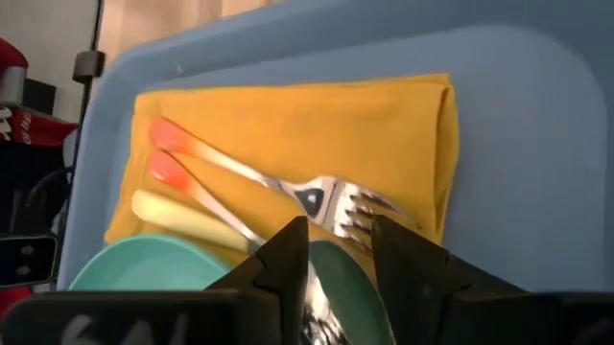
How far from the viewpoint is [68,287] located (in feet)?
0.82

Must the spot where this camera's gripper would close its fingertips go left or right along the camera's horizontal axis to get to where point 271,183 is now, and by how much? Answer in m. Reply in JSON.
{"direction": "left", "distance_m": 0.030}

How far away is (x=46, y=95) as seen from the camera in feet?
7.28

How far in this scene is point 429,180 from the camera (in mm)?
109

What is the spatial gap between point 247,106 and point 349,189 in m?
0.08

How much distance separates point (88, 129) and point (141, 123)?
0.207ft

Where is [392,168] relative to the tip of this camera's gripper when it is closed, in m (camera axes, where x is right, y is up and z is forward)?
(0.023, 0.021, 0.013)

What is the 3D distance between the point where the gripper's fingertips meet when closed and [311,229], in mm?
36

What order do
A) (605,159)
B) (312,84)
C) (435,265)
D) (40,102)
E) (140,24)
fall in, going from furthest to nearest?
(40,102)
(140,24)
(312,84)
(605,159)
(435,265)

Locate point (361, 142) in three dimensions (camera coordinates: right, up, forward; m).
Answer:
(0.023, 0.014, 0.136)

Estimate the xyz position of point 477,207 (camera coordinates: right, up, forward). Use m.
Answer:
(0.064, -0.013, 0.117)

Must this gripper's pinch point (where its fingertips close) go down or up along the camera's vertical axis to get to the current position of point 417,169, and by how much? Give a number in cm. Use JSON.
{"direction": "up", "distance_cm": 2.0}

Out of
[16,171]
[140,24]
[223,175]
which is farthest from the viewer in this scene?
[16,171]

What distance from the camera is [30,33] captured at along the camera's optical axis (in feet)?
8.61

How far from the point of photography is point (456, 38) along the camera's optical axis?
128 millimetres

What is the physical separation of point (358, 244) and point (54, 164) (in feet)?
3.05

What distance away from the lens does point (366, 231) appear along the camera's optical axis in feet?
0.42

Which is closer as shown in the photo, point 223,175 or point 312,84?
point 312,84

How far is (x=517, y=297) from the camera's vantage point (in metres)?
0.04

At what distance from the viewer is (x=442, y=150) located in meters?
0.11

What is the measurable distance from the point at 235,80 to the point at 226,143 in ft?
0.14

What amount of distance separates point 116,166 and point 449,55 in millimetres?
261

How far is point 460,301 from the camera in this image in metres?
0.05

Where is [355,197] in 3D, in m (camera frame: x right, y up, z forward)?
(0.020, -0.010, 0.133)

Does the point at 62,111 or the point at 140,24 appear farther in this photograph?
the point at 62,111

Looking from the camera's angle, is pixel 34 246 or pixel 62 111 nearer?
pixel 34 246

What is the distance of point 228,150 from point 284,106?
0.05 m
